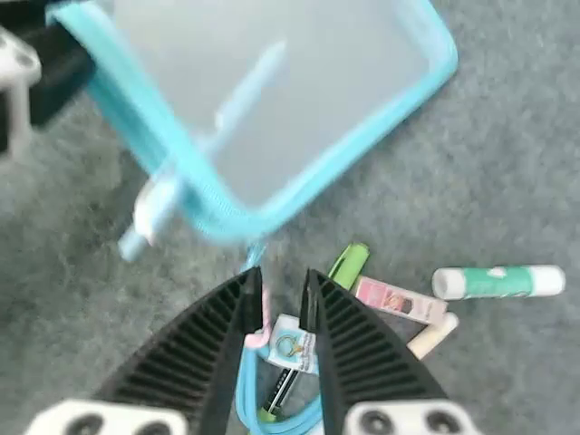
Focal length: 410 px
The green-and-white stick @ (497, 282) — real length in m? Just the number.
=> 0.085
The green-and-white stick @ (497, 282) width in m? Just the number.
=> 0.019
how far apart the pink block @ (400, 302) and the green-and-white stick @ (497, 282)
Give it in m. Just the number.
=> 0.063
